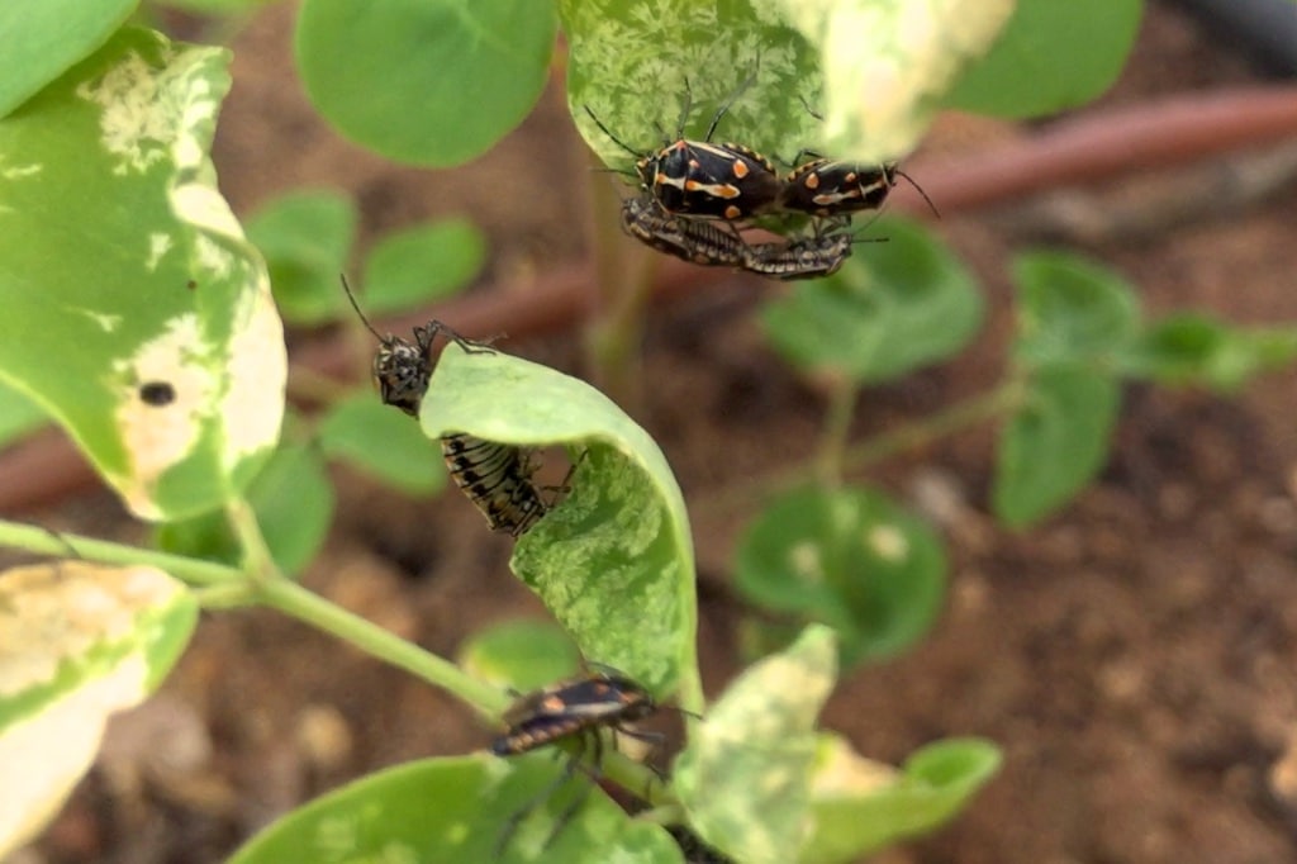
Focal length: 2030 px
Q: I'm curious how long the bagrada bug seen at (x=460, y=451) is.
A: 1.3 centimeters.
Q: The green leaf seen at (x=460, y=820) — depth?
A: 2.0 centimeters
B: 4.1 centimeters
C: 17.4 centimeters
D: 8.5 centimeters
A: D
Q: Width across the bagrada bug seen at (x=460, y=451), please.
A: 0.5 centimeters.
